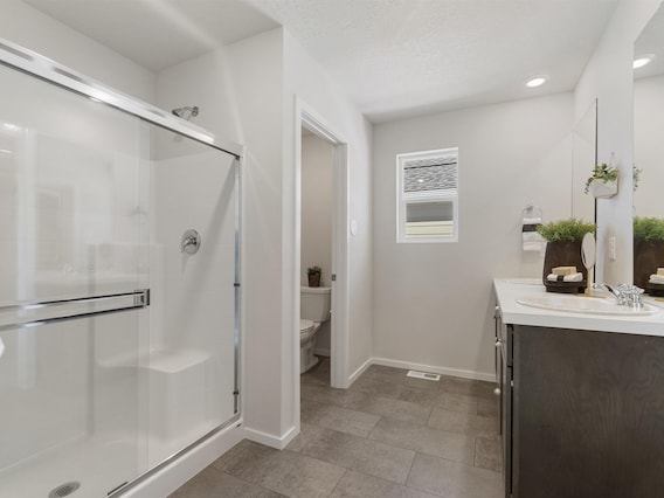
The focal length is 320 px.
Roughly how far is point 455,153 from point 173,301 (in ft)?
9.03

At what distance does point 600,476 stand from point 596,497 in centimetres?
7

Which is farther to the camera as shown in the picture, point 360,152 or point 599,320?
point 360,152

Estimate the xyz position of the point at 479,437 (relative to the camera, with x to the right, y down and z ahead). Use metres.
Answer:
(0.93, 1.19, 2.00)

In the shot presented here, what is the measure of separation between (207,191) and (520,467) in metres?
2.19

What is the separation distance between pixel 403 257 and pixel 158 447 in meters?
2.44

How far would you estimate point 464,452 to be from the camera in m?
1.86

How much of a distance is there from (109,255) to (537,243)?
10.3 feet

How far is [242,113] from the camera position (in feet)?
6.87

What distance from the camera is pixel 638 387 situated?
42.1 inches

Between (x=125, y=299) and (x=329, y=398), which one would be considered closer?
(x=125, y=299)

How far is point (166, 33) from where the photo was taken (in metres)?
2.05

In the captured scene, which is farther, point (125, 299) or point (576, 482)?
point (125, 299)

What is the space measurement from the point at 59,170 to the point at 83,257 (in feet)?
1.62

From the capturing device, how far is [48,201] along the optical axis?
1.71 m

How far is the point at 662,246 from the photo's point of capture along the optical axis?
4.56 ft

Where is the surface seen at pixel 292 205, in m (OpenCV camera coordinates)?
(-0.25, -0.28, 2.07)

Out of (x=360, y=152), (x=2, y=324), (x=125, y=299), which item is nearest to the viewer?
(x=2, y=324)

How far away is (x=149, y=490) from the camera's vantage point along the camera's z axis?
1.50 m

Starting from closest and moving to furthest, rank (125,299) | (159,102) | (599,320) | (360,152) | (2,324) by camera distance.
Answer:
(599,320) < (2,324) < (125,299) < (159,102) < (360,152)

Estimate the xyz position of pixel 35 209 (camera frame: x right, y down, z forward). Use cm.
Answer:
(-153, -20, 168)

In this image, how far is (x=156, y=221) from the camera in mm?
2174

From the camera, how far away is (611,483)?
109cm
